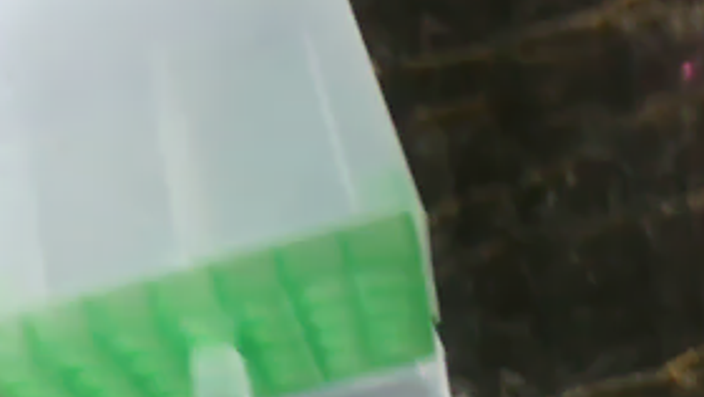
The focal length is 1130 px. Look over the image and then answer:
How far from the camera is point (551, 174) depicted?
0.441 m

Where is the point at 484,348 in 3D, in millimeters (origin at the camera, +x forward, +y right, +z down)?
(458, 52, 59)

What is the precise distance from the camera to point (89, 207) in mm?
297

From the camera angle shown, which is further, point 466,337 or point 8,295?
point 466,337

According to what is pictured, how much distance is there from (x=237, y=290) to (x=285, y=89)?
0.058m

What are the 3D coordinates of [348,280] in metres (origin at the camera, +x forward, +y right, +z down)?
(0.300, -0.001, 0.021)

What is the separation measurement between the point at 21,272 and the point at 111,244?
2.5 cm

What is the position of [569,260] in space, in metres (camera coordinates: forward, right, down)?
(0.451, 0.083, 0.024)

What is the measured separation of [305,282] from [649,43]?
7.74 inches

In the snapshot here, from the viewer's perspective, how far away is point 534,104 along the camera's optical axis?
433 mm

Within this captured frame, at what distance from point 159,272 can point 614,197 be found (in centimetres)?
21.9

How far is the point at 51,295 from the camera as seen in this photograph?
0.284m

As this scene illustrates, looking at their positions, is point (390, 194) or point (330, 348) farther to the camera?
point (330, 348)

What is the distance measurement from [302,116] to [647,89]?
0.179m

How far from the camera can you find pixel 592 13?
0.426 meters

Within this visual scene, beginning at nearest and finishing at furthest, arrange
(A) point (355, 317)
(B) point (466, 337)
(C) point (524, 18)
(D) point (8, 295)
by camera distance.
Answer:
(D) point (8, 295)
(A) point (355, 317)
(C) point (524, 18)
(B) point (466, 337)

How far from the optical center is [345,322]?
1.047 ft

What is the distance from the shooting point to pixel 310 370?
1.108 ft

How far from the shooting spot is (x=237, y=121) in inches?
12.08

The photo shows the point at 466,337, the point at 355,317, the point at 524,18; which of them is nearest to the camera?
the point at 355,317

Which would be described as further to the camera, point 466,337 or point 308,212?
point 466,337

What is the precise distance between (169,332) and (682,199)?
23.1 centimetres

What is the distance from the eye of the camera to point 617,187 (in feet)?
1.459
